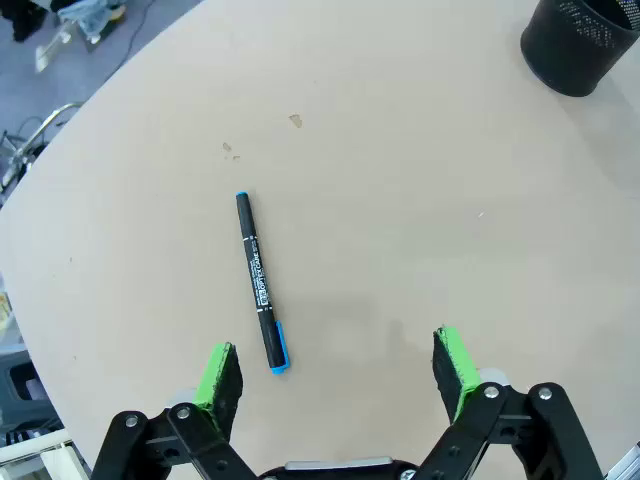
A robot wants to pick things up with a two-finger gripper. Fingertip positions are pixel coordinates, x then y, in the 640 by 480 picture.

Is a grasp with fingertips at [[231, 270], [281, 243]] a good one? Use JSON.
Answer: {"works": true}

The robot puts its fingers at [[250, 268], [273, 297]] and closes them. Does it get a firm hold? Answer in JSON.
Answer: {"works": false, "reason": "too_narrow"}

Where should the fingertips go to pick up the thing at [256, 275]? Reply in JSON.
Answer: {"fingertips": [[241, 287], [282, 277]]}

